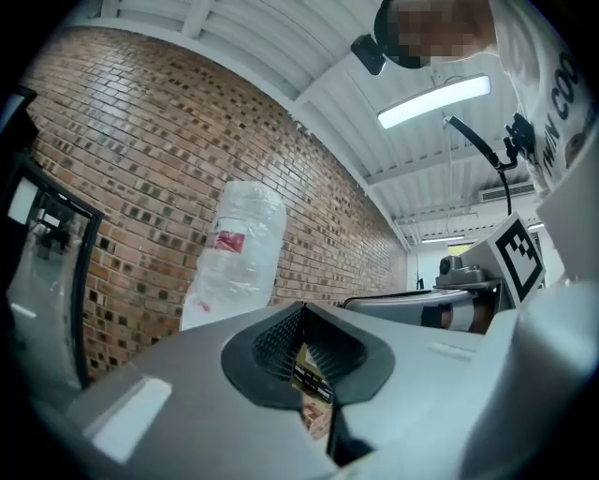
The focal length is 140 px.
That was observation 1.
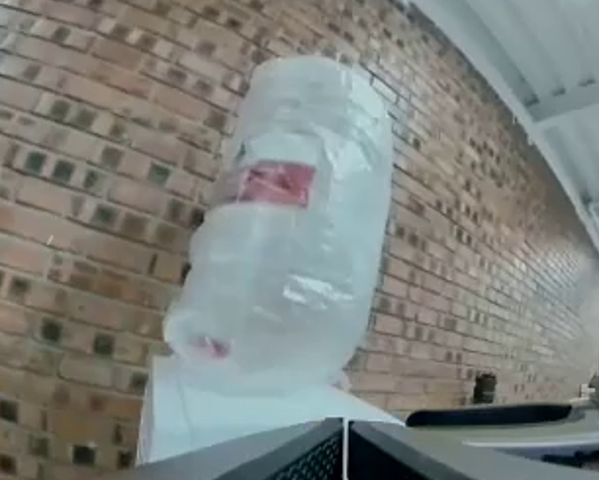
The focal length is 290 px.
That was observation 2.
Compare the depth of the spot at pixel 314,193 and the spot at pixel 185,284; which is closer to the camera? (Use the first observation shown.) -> spot at pixel 185,284
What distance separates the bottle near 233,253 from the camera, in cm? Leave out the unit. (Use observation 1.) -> 35
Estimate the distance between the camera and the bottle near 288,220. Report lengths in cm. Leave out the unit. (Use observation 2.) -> 31
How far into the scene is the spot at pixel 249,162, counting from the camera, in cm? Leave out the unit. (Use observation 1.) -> 77
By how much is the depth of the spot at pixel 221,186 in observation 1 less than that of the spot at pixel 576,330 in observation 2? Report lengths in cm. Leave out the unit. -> 114
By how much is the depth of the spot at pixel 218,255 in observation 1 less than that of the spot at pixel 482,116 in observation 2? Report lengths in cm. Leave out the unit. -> 94
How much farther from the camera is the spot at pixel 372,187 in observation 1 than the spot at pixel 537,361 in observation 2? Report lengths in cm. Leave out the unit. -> 81
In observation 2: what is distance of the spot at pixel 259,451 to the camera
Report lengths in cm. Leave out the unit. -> 8
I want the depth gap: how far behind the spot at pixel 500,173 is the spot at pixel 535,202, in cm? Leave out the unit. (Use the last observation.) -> 21
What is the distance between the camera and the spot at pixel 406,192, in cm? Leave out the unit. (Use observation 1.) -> 227
